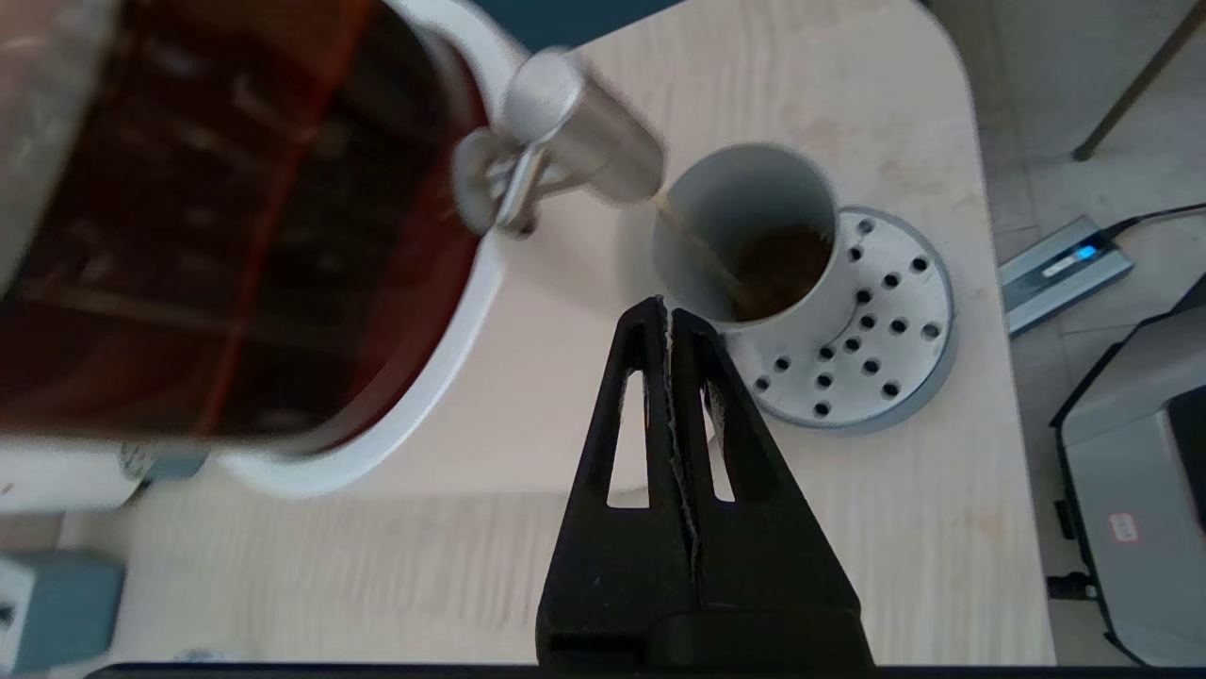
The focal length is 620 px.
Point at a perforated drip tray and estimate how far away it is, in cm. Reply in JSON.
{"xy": [864, 383], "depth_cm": 31.4}
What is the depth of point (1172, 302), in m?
0.83
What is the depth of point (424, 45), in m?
0.21
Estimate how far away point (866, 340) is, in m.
0.32
